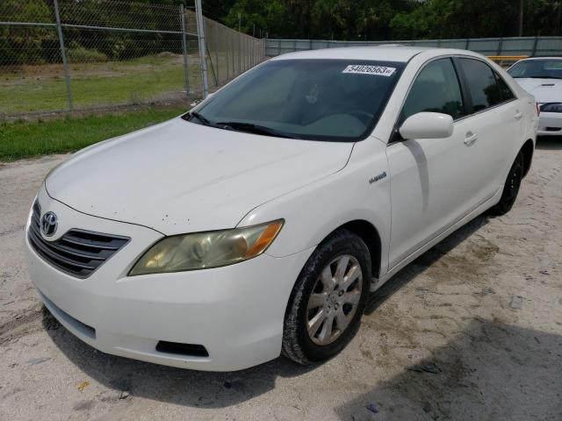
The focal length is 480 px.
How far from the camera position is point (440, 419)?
2.21 metres

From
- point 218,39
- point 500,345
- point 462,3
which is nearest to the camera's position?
point 500,345

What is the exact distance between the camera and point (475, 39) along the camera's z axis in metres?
31.7

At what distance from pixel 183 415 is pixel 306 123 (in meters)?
1.76

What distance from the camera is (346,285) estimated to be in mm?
2539

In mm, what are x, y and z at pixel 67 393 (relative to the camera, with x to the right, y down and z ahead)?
(-1024, 877, 2316)

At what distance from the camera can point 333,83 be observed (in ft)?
10.5

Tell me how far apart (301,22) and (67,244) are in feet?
227

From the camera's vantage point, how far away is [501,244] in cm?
415

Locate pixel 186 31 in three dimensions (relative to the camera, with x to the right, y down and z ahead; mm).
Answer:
(-2470, -4699, 12656)

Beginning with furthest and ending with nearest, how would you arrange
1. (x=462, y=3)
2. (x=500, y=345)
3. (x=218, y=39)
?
1. (x=462, y=3)
2. (x=218, y=39)
3. (x=500, y=345)

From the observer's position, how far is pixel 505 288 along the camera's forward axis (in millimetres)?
3410

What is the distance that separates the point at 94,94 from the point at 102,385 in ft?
39.8

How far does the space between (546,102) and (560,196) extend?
118 inches

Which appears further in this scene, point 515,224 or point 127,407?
point 515,224

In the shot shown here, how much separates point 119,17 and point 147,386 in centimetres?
1104

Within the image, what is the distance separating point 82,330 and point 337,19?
66021 mm

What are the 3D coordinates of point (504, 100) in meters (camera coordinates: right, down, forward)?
(1.97, -0.97, 4.26)

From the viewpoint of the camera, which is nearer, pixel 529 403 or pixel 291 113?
pixel 529 403

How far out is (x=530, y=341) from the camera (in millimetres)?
2797

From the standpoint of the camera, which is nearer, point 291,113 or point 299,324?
point 299,324

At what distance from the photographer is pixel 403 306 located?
10.3ft

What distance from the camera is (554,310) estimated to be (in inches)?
123
